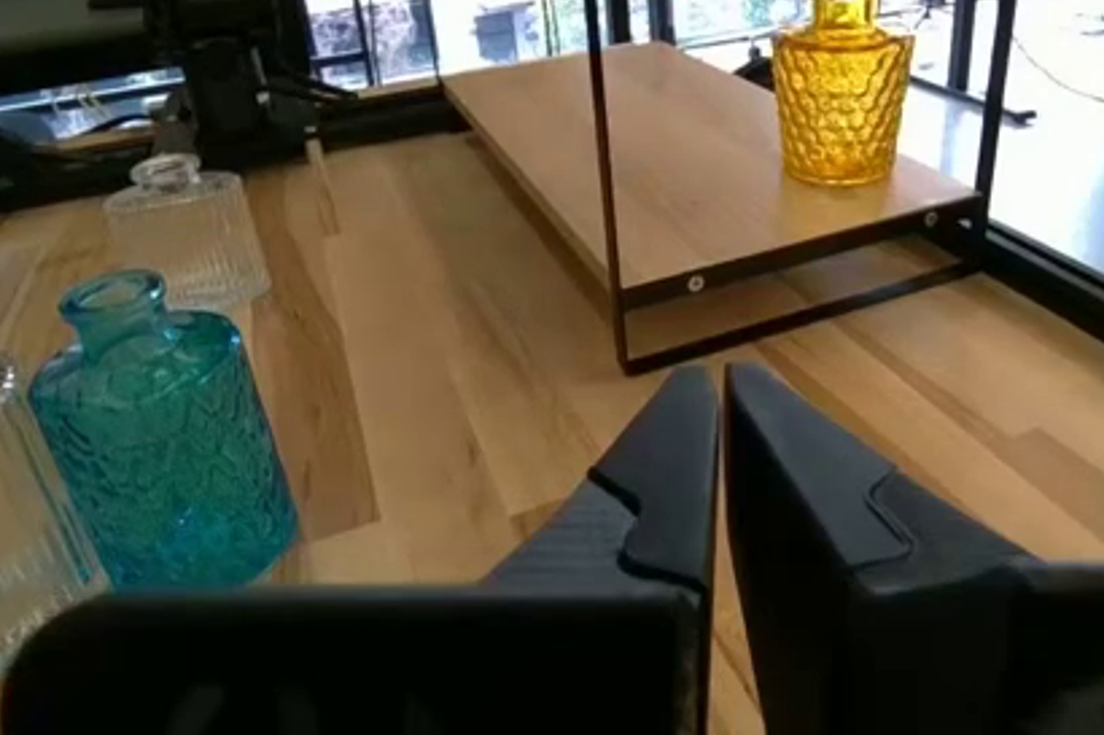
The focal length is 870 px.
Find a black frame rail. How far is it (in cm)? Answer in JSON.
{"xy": [954, 222], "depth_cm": 47.1}
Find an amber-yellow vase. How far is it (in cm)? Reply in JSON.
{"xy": [841, 60], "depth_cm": 42.8}
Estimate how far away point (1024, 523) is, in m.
0.302
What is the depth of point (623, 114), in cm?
59.6
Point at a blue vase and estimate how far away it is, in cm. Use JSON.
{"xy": [146, 407], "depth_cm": 26.3}
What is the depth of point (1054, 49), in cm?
382.2
